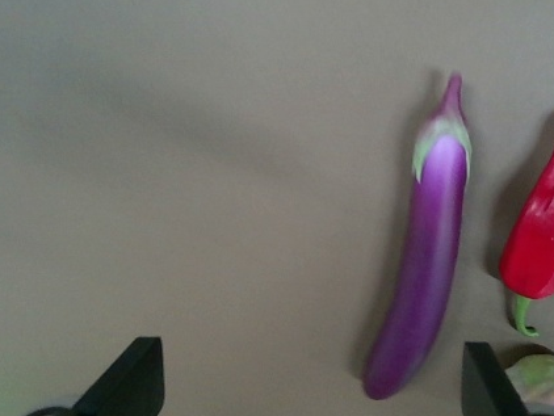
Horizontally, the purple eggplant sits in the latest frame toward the right.
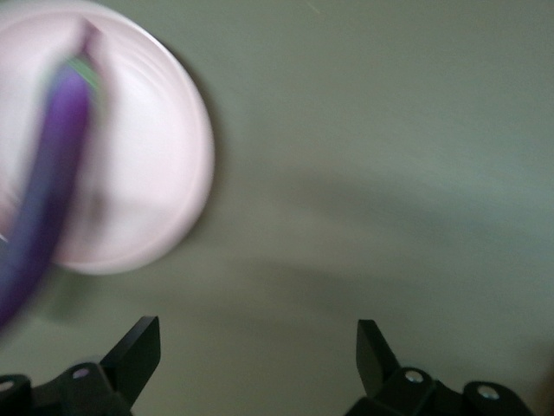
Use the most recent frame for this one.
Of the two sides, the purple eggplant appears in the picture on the left.
